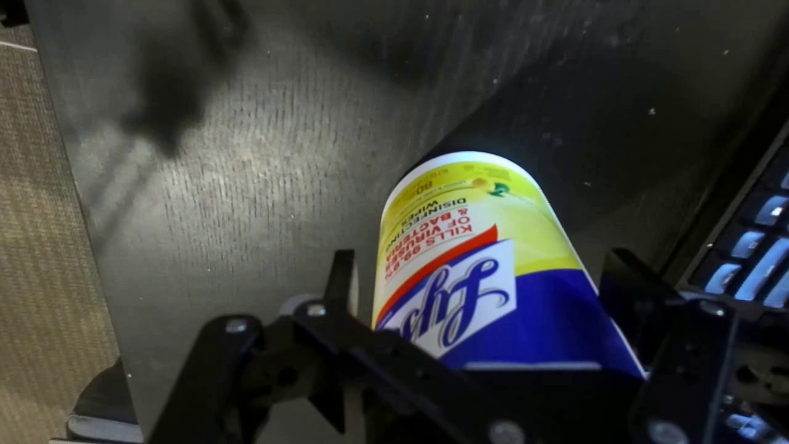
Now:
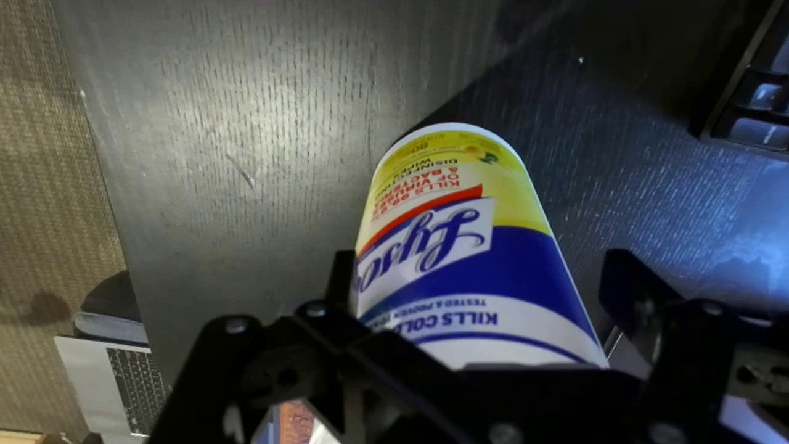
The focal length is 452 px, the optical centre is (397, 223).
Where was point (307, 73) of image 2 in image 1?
hidden
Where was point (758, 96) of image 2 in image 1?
hidden
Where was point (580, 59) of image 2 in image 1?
hidden
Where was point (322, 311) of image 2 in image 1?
on the gripper
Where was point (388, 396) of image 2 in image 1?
on the gripper
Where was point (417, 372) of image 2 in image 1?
on the gripper
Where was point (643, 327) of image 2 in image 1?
on the gripper
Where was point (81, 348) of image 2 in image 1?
out of view
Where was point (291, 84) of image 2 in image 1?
hidden
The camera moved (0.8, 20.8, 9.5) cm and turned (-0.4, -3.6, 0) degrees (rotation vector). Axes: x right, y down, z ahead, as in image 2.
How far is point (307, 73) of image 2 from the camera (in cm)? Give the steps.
In image 1: hidden, so can't triangulate
Depth by eye ≈ 27.5 cm
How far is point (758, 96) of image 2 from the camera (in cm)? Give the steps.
In image 1: hidden, so can't triangulate
Depth by eye ≈ 23.8 cm
